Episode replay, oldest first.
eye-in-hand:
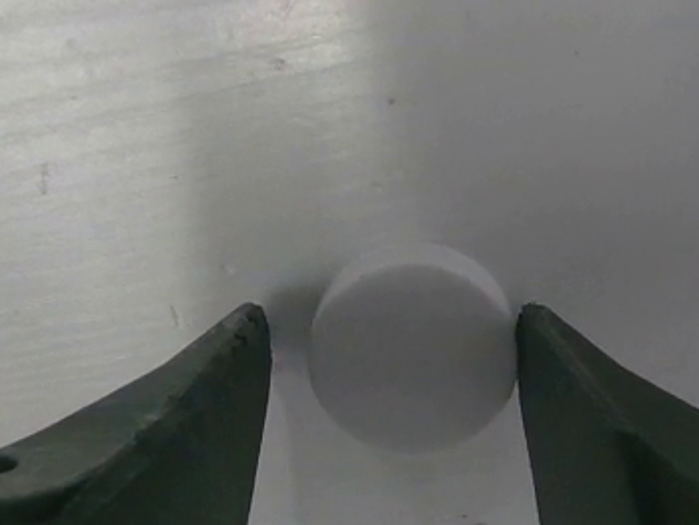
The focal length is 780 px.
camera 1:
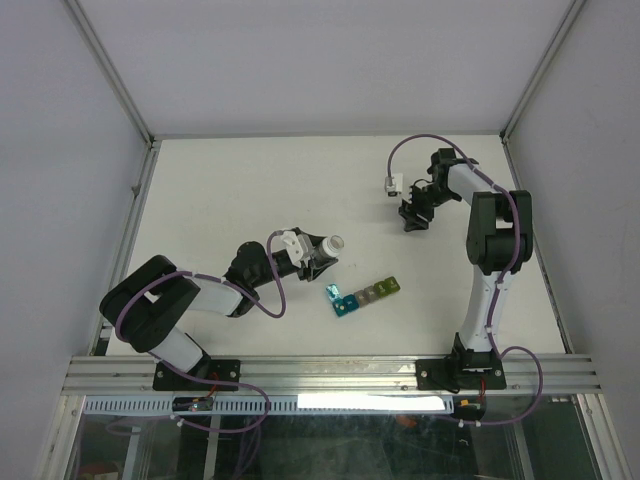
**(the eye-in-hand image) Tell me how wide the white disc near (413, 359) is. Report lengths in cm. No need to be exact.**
about 4 cm

